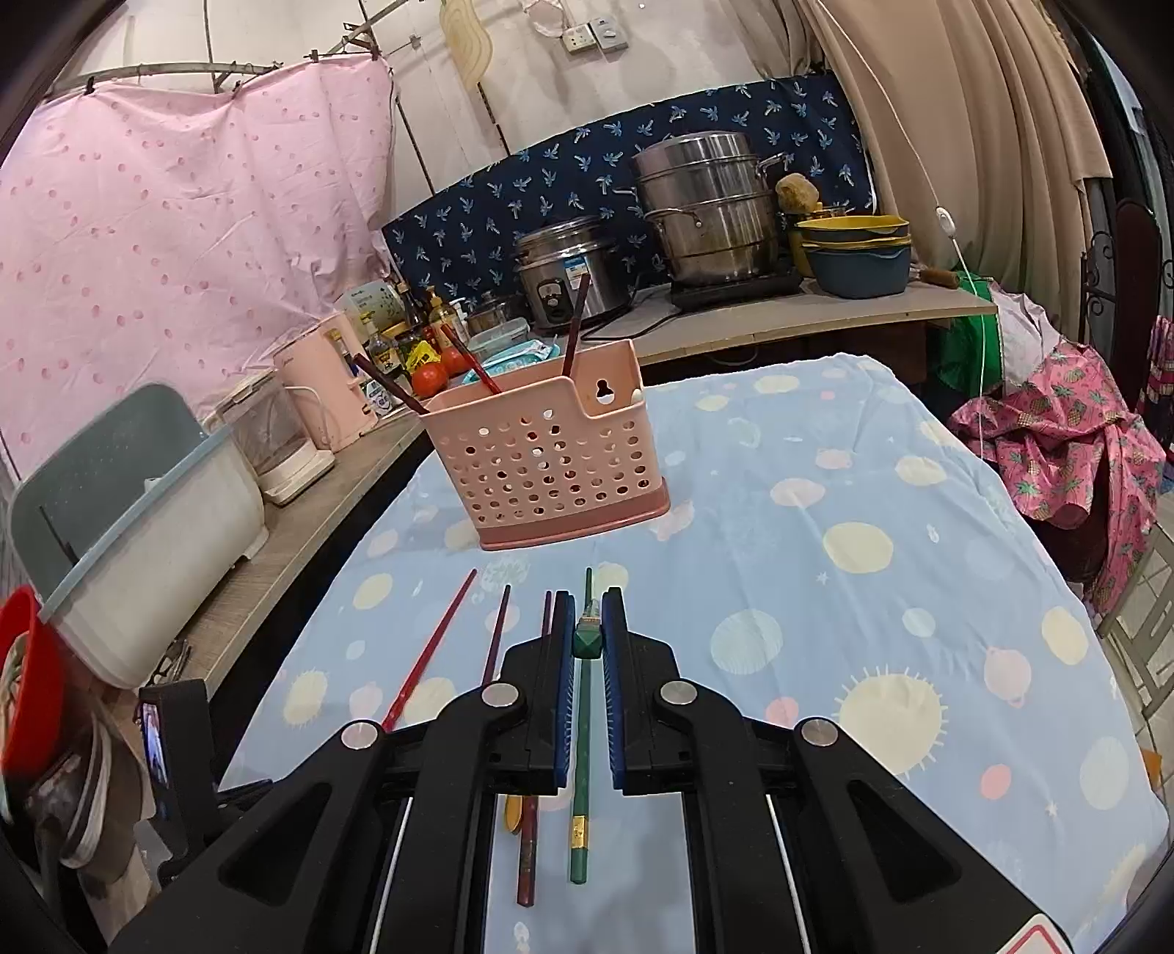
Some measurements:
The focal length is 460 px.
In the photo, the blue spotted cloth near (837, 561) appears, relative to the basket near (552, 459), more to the right.
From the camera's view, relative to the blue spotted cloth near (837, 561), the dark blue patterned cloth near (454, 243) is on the left.
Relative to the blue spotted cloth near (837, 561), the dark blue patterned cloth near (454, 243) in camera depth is farther.
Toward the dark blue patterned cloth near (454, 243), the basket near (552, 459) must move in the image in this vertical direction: up.
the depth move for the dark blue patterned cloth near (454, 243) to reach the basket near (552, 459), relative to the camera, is closer
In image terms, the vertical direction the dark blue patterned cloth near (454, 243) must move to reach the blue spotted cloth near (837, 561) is down.
